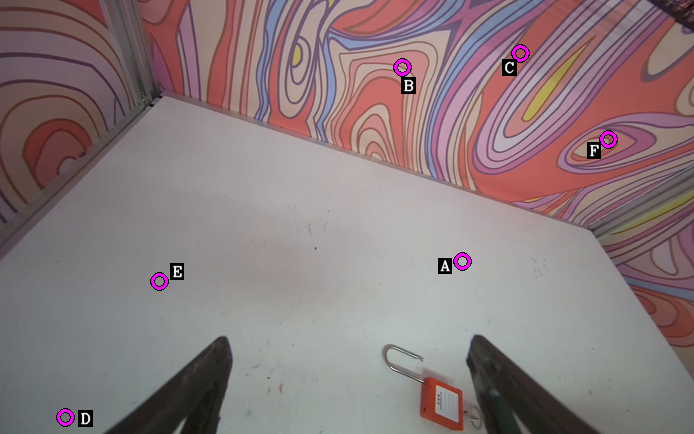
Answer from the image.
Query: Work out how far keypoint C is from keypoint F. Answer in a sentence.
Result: Measured point to point, keypoint C and keypoint F are 31.5 cm apart.
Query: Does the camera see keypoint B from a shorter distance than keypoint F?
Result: yep
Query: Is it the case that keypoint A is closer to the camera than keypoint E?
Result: nope
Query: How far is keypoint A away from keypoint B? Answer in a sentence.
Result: As the crow flies, keypoint A to keypoint B is 36.0 cm.
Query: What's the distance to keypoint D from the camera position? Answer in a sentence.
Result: Seen from the camera, keypoint D lies at a depth of 20.6 cm.
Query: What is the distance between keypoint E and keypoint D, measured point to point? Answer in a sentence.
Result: Keypoint E and keypoint D are 11.8 cm apart.
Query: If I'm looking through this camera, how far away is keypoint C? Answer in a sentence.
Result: In camera coordinates, keypoint C has a depth of 43.3 cm.
